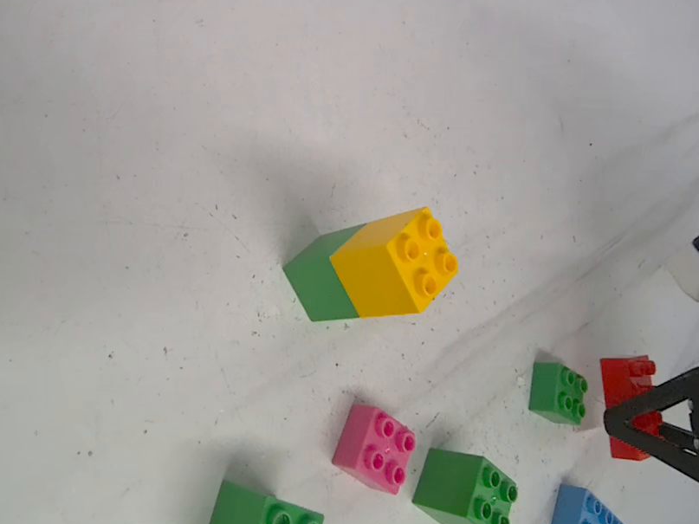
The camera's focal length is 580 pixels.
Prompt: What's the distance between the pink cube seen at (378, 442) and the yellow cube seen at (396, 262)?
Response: 10.3cm

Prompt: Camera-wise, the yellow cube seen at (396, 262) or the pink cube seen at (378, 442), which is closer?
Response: the yellow cube

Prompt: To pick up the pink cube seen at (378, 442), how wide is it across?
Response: 3.7cm

